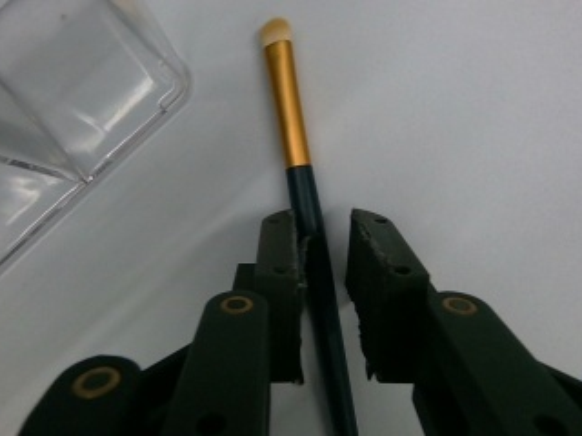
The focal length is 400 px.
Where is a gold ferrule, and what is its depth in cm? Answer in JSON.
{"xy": [279, 59], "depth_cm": 10.7}
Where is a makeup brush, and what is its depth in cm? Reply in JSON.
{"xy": [277, 31], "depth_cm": 10.9}
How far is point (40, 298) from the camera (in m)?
0.110
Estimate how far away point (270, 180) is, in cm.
11.0
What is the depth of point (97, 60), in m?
0.113
